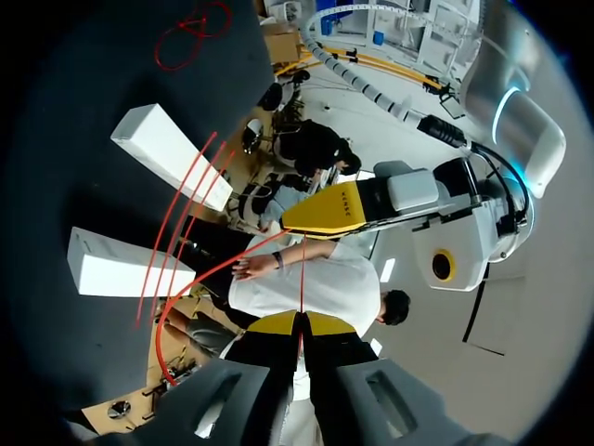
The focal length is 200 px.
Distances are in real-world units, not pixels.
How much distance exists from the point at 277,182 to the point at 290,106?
57.27 inches

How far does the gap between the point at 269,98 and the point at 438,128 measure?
5.653ft

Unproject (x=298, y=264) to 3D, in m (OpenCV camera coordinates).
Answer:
(-0.017, 0.162, 0.849)

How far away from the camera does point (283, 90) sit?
1.534m

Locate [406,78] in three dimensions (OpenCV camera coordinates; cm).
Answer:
(103.5, -148.0, 131.7)

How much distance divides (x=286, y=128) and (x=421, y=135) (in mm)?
2005

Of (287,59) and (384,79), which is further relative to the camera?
(384,79)

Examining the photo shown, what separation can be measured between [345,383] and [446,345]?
224.9 cm

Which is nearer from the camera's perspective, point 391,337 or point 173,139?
point 173,139

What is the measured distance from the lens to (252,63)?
40.2 cm

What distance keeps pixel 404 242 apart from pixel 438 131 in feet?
14.177

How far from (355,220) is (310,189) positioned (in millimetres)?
1969

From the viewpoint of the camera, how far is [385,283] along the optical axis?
3.744 m

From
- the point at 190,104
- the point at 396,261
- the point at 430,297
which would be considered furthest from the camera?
the point at 396,261

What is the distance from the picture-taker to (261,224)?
144.5 cm

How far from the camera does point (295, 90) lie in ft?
6.875

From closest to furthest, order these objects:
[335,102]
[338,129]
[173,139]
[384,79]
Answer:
[173,139], [384,79], [335,102], [338,129]

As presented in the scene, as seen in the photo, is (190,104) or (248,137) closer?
(190,104)

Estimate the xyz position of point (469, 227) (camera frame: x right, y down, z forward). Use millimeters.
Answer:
(118, 0, 101)

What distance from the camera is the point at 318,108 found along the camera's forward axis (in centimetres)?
256.3

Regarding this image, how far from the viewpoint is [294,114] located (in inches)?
92.26

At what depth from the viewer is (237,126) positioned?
0.492 meters

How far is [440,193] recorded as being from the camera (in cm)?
12.3
